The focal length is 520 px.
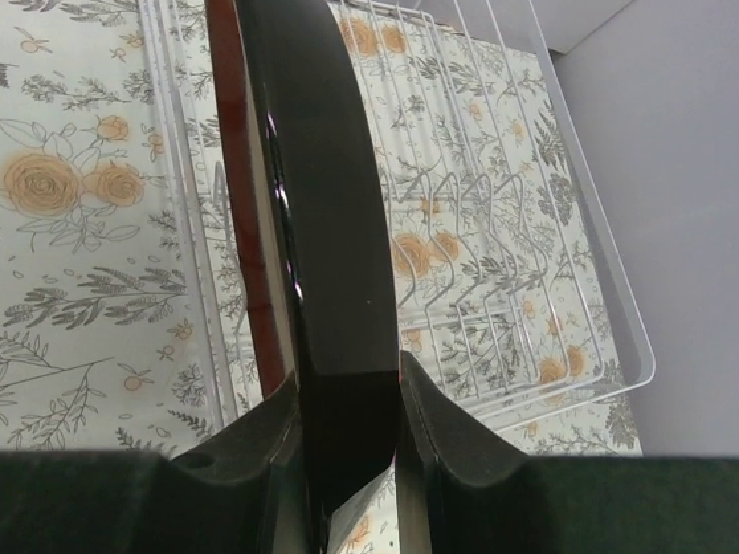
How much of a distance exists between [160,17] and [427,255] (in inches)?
10.48

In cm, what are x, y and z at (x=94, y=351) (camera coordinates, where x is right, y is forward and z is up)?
(-15.7, 29.2, -4.3)

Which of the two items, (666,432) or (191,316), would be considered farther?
(666,432)

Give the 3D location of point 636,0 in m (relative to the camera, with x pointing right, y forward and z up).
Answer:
(0.287, 0.567, 0.296)

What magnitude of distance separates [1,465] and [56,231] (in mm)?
311

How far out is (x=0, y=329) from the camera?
27.2cm

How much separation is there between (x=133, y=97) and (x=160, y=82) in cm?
2.3

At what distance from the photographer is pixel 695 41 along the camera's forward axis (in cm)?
51.7

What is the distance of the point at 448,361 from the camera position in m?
0.42

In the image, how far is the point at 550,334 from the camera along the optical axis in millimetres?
497

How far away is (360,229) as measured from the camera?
104 mm

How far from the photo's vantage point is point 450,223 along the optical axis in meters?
0.47

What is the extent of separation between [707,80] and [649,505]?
60.2 centimetres

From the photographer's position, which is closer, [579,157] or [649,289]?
[649,289]

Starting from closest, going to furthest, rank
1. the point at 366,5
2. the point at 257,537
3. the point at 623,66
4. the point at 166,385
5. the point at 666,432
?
the point at 257,537 → the point at 166,385 → the point at 366,5 → the point at 666,432 → the point at 623,66

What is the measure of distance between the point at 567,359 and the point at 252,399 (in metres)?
0.31

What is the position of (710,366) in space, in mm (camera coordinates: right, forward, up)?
(331, 500, -87)

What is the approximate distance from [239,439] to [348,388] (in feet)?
0.09

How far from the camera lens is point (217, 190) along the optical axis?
1.178ft

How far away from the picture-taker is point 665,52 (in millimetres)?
541

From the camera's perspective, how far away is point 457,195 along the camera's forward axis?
0.47m

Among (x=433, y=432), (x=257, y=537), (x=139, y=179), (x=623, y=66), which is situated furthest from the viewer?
(x=623, y=66)
